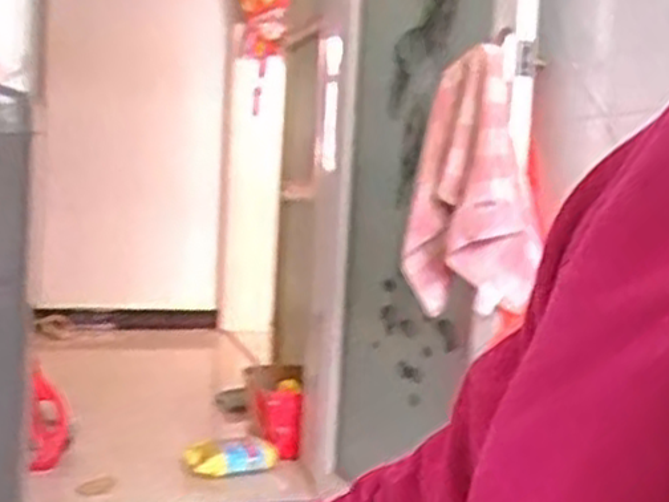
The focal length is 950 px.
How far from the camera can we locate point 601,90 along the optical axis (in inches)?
58.62

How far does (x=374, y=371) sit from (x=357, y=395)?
0.062 metres

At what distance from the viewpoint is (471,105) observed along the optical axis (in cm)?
149.6

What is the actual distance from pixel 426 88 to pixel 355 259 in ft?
1.306

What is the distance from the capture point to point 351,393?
2000 millimetres

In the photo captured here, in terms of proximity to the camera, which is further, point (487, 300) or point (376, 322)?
point (376, 322)

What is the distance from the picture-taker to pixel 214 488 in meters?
2.190

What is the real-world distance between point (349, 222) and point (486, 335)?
1.783ft

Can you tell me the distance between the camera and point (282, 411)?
2.429 m

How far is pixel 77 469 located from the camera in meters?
2.290

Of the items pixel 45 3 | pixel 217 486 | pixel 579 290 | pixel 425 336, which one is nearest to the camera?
pixel 579 290

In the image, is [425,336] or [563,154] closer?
[563,154]

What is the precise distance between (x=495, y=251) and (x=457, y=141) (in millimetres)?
186

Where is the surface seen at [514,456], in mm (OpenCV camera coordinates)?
(43, 50, 229)

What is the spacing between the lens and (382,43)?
202.8 centimetres

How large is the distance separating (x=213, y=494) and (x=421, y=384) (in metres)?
0.696

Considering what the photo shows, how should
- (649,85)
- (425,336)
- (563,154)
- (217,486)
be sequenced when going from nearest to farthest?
(649,85), (563,154), (425,336), (217,486)

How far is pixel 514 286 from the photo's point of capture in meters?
1.468

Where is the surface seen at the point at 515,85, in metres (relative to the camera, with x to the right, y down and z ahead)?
(0.284, -0.259, 1.487)

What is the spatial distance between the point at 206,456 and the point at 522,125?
3.934ft

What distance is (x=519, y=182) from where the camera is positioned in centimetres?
147.3

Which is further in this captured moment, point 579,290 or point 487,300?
point 487,300

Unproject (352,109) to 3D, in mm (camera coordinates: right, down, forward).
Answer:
(37, -288, 1938)
